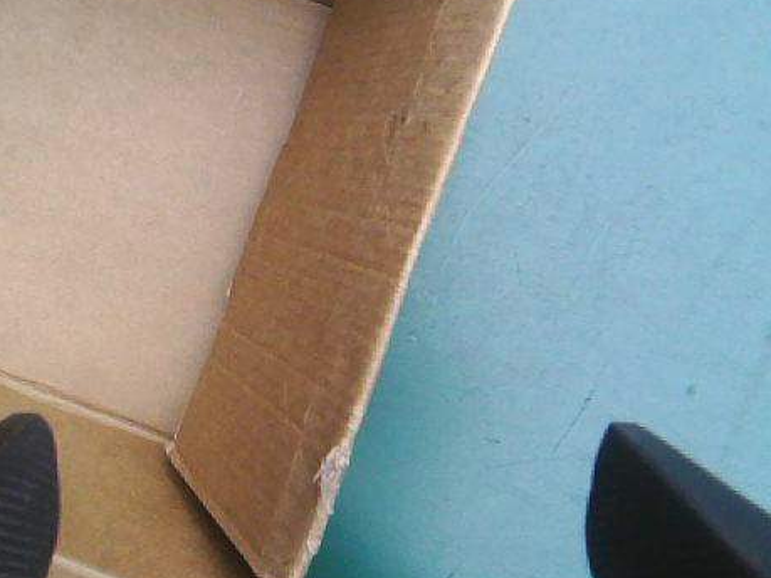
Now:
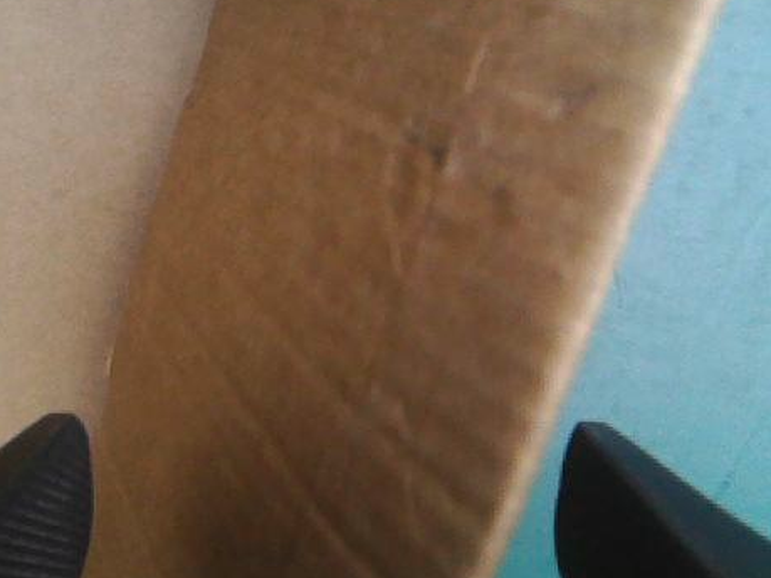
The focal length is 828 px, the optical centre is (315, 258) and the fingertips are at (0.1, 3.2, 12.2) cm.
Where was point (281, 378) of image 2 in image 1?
[334, 227]
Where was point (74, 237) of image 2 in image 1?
[208, 231]
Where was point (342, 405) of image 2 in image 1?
[363, 220]
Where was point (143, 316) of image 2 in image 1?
[254, 253]
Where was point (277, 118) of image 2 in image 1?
[336, 132]
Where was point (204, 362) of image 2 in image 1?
[293, 252]
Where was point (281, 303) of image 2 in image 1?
[336, 200]
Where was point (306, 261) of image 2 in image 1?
[348, 179]
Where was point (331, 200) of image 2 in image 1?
[360, 151]
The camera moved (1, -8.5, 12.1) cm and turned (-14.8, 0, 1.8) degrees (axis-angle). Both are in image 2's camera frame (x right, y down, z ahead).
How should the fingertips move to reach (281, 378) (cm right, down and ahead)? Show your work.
In image 1: (334, 227)
Lens distortion: small
With the camera's turn undone = (334, 227) rotated by (14.8, 0, -1.8) degrees = (330, 5)
Parallax in y = 5 − 378 = -373 px
Pixels from centre = 5 − 258 = -253 px
Depth = (focal length × move down − pixels from centre × move ahead) ÷ parallax = (828 × (-8.5) − (-253) × 12.1) ÷ (-373) = (-7038 − (-3061.3)) ÷ (-373) = -3976.7 ÷ (-373) = 10.7 cm
Right of the camera = (x − centre x) × depth ÷ focal length = (281 − 315) × 10.7 ÷ 828 = -0.4 cm
Down from the camera = (y − centre y) × depth ÷ focal length = (378 − 258) × 10.7 ÷ 828 = 1.6 cm
From the fingertips = (right, down, depth) − fingertips = (-0.4, 1.6, 10.7) − (0.1, 3.2, 12.2) = (-0.5, -1.6, -1.5) cm
Between the fingers? no
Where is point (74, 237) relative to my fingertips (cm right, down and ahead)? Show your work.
In image 1: (208, 231)
Lens distortion: small
With the camera's turn undone = (208, 231) rotated by (14.8, 0, -1.8) degrees = (199, 14)
Parallax in y = 14 − 237 = -223 px
Pixels from centre = 14 − 258 = -244 px
Depth = (focal length × move down − pixels from centre × move ahead) ÷ parallax = (828 × (-8.5) − (-244) × 12.1) ÷ (-223) = (-7038 − (-2952.4)) ÷ (-223) = -4085.6 ÷ (-223) = 18.3 cm
Right of the camera = (x − centre x) × depth ÷ focal length = (74 − 315) × 18.3 ÷ 828 = -5.3 cm
Down from the camera = (y − centre y) × depth ÷ focal length = (237 − 258) × 18.3 ÷ 828 = -0.5 cm
From the fingertips = (right, down, depth) − fingertips = (-5.3, -0.5, 18.3) − (0.1, 3.2, 12.2) = (-5.4, -3.7, 6.1) cm
Between the fingers? no
